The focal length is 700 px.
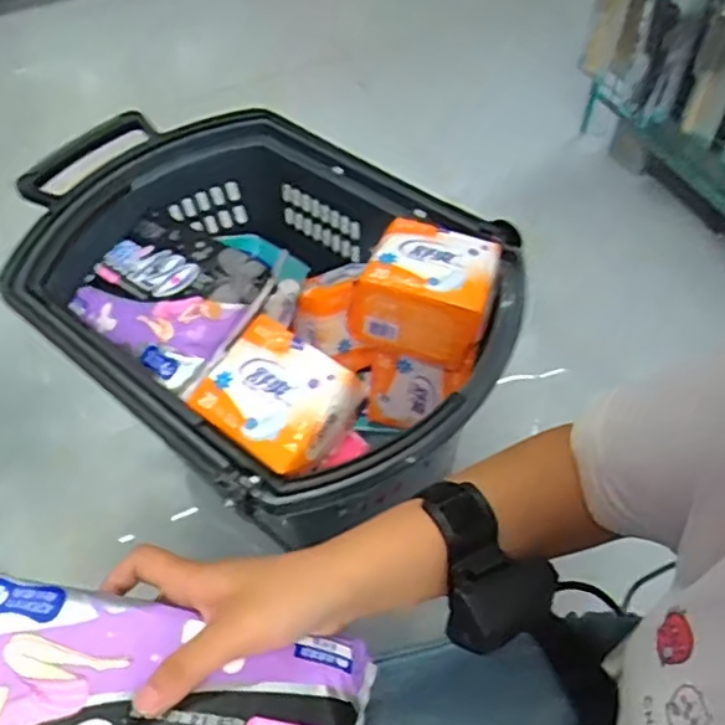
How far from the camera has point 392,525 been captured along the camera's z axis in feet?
1.309

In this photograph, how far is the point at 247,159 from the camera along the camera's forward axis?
2.834ft

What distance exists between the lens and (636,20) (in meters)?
1.118

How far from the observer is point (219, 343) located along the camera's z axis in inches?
26.56

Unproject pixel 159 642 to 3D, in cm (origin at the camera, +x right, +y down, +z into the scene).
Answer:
(-10.4, 14.3, 35.9)

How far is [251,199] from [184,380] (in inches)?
13.61

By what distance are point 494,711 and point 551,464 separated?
18.0cm

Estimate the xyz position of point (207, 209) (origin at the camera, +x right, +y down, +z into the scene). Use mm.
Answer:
(-204, -202, 928)

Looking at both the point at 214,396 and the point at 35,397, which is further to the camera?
the point at 35,397

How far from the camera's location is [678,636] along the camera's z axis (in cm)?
29.0

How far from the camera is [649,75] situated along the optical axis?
125.0 cm

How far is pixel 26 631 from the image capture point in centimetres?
34.3

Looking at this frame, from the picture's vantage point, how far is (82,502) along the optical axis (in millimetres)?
1125

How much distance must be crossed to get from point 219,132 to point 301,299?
0.811ft

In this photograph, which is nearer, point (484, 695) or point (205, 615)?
point (205, 615)

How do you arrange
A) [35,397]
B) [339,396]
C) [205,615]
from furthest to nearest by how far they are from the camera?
[35,397] → [339,396] → [205,615]

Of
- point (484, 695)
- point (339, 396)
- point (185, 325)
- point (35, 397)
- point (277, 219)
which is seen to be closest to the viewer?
point (484, 695)

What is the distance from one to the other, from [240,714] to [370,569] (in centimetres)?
9.4

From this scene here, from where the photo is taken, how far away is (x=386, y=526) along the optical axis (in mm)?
397

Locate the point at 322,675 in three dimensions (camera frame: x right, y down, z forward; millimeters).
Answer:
(-21, 165, 371)

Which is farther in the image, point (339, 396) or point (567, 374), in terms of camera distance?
point (567, 374)

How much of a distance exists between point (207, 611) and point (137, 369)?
13.37 inches

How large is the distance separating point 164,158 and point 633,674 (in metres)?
0.738
